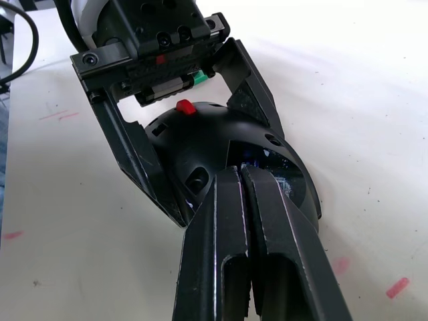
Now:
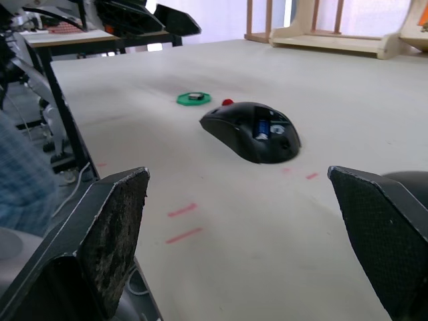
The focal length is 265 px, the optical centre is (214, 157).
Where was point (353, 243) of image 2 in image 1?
on the gripper
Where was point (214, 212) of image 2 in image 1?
out of view
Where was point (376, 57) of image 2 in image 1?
out of view
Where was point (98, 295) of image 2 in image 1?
on the gripper
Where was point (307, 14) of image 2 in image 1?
out of view
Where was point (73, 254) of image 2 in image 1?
on the gripper
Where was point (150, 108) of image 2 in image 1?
hidden
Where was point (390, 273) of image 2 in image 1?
on the gripper
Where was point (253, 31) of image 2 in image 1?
out of view
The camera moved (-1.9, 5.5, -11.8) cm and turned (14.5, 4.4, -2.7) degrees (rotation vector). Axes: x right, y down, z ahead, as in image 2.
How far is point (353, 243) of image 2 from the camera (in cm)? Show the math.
In image 1: it moves with the camera, so can't triangulate
Depth ≈ 8.6 cm
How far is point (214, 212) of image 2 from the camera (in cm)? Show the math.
In image 1: out of view, so can't triangulate
Depth ≈ 17.1 cm
